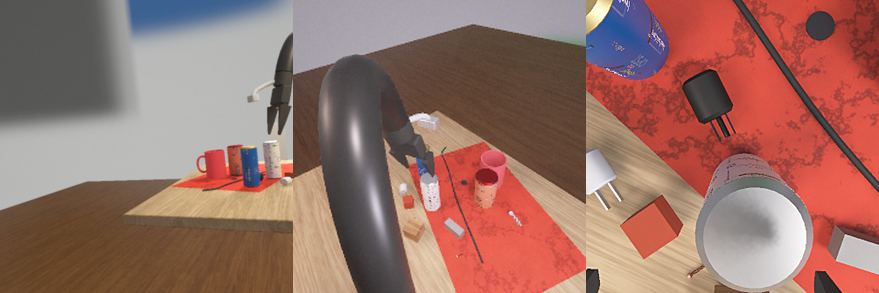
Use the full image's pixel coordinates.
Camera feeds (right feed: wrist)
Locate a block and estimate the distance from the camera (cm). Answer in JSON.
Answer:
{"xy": [871, 254], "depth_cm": 26.2}

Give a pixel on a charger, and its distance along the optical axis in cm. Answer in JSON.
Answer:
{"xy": [594, 174], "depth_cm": 26.0}

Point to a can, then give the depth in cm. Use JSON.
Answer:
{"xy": [752, 226], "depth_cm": 15.0}

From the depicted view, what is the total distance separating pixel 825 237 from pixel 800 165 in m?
0.064

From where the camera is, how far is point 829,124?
0.905 ft

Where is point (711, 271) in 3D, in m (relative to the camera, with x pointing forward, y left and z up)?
(0.153, 0.009, -0.056)

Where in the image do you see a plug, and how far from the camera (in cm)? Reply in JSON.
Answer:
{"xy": [708, 99], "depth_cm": 24.8}

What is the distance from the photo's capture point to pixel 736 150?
282 millimetres

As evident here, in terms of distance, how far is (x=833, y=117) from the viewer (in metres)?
0.280

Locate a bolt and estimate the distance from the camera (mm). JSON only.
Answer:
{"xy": [694, 272], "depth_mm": 285}

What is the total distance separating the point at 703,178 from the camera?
28.3cm

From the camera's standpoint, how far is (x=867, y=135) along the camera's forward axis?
0.281 metres

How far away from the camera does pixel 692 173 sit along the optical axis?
0.929 ft

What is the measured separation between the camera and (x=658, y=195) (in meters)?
0.284

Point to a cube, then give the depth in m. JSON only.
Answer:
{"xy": [652, 226], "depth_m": 0.255}

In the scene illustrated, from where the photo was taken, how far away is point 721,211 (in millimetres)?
149

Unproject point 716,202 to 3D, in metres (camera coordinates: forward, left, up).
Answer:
(0.149, 0.007, -0.024)
